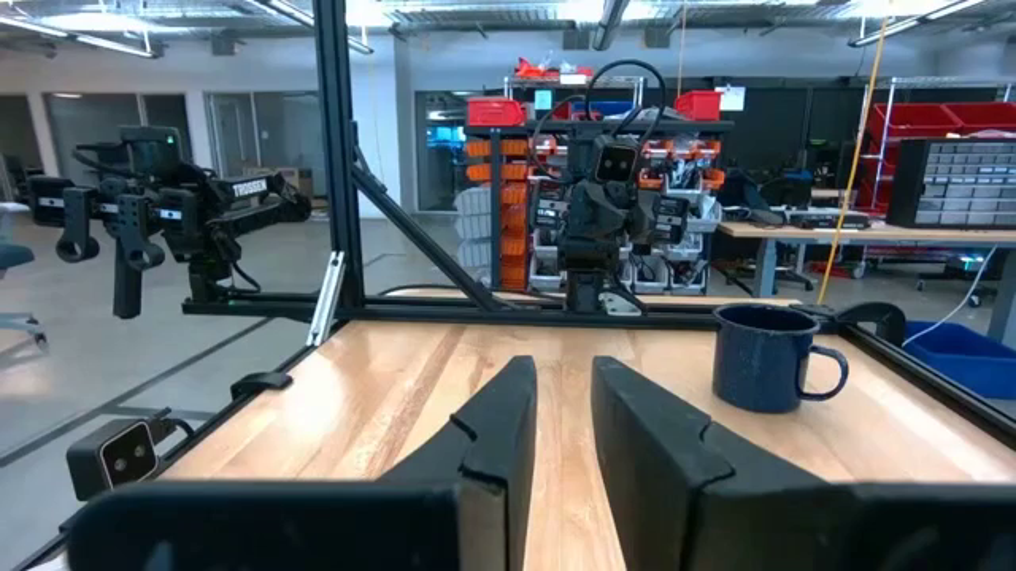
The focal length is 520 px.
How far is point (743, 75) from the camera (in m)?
4.933
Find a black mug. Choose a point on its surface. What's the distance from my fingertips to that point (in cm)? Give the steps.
Where the fingertips would meet: pixel (559, 375), depth ≈ 10.9 cm
Black mug: pixel (767, 332), depth ≈ 48.5 cm
Ahead = object depth - fingertip depth = 48.5 - 10.9 = 37.6 cm
Right of the fingertips ≈ 23.4 cm
Down from the fingertips ≈ 2.3 cm
Distance = √(ahead² + right² + down²) = √(37.6² + 23.4² + 2.3²) = 44.3 cm
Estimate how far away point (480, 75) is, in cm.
527.3
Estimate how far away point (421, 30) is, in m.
5.218
